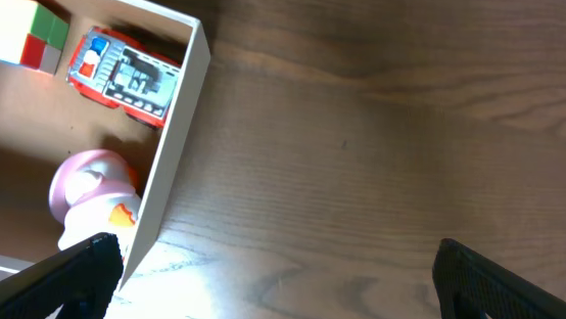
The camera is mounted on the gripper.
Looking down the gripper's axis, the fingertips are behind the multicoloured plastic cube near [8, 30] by 7.1 inches.
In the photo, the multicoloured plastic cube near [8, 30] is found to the left of the gripper.
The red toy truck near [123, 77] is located 7.4 inches from the end effector's fingertips.
